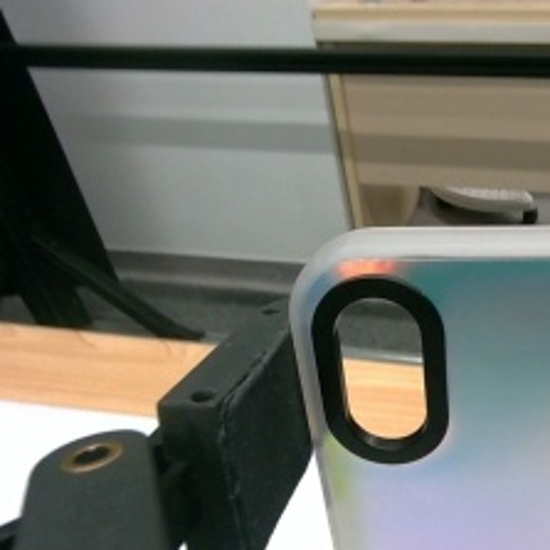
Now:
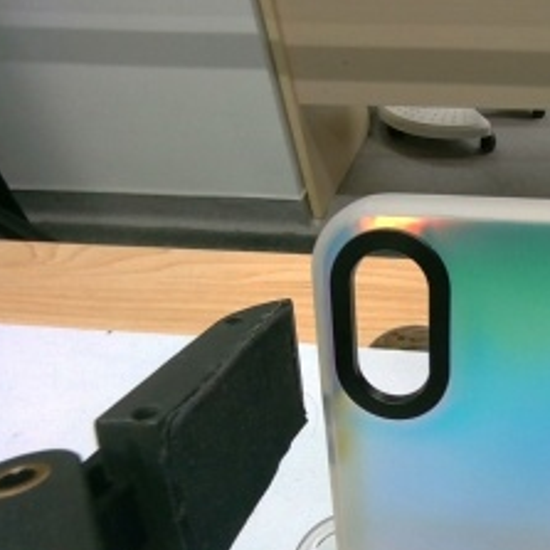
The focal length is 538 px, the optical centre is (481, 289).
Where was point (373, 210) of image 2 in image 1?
moved
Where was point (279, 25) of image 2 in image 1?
[348, 118]
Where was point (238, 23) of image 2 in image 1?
[312, 115]
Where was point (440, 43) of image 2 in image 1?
[489, 134]
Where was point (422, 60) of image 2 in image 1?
[473, 148]
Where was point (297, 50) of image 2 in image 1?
[361, 138]
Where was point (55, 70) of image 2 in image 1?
[154, 151]
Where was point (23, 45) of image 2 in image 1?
[131, 131]
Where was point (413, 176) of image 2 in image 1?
hidden
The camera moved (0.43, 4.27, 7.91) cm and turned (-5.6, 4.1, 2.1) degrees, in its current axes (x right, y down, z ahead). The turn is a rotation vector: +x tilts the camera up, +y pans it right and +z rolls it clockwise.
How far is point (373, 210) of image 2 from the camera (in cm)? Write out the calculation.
Same point in image 1: it moved, so can't triangulate
Estimated depth ≈ 7.1 cm
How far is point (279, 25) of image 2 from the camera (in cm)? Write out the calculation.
Same point in image 1: (348, 118)
Lens distortion: small
Without the rotation = (348, 118) rotated by (5.6, -4.1, -2.1) degrees = (293, 60)
Shift in y = 60 − 25 = 35 px
Pixels from centre = 60 − 289 = -229 px
Depth = (focal length × move down − pixels from centre × move ahead) ÷ shift = (538 × 4.27 − (-229) × 7.91) ÷ 35 = (2297.26 − (-1811.39)) ÷ 35 = 4108.65 ÷ 35 = 117.4 cm
